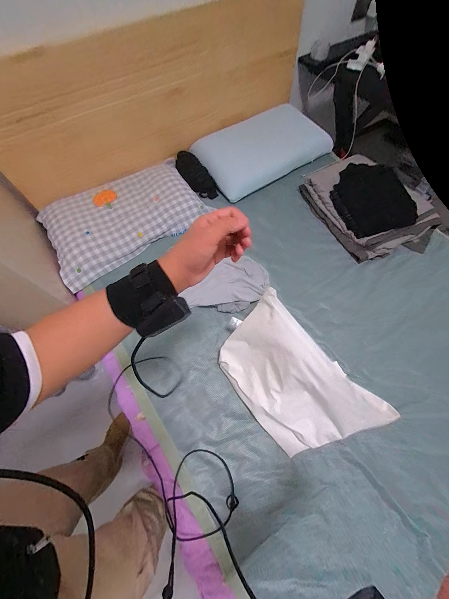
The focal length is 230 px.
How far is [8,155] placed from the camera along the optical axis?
0.903 meters

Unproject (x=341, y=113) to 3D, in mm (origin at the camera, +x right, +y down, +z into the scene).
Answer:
(692, -1101, 1355)

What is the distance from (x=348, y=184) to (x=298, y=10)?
0.819m

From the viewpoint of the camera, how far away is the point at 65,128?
0.918 metres

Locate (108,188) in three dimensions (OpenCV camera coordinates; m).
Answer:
(-0.535, -0.509, 1.053)

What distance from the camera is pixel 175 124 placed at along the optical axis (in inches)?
44.00

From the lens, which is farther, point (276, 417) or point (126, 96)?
point (126, 96)

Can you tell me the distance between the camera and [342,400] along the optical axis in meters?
0.560

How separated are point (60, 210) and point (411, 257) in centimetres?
156.7

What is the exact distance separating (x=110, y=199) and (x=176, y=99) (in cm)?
54.1

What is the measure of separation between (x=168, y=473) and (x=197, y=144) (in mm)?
1406

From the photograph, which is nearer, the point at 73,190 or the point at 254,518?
the point at 254,518

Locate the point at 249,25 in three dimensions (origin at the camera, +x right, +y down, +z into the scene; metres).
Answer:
(0.104, -1.154, 0.966)

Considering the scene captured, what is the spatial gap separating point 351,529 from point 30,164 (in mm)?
1714

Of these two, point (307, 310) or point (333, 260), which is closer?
point (307, 310)

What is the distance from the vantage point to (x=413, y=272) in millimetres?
982

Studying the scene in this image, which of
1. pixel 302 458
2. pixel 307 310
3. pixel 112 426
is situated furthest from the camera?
pixel 112 426

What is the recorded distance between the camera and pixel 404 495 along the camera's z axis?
635mm

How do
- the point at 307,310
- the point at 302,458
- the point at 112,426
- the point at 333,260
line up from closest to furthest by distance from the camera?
the point at 302,458
the point at 307,310
the point at 333,260
the point at 112,426

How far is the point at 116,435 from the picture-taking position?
1.113 metres

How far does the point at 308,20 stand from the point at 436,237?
1208 mm

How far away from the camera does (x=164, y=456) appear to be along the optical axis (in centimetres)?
70.8

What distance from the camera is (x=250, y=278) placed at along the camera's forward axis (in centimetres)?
90.7
